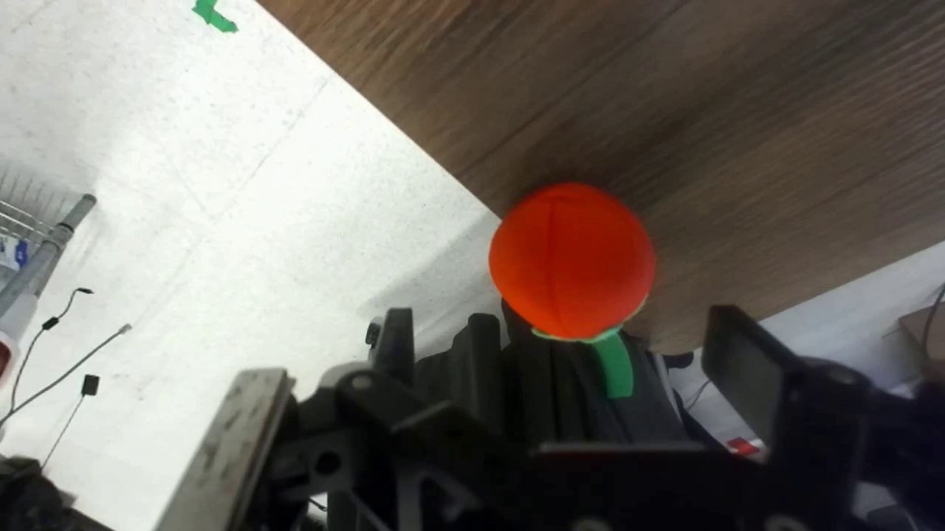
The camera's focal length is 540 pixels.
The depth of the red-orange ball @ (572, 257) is 6.7 inches.
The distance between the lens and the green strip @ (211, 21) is 33.0 inches.
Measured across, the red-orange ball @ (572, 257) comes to 2.0 inches.
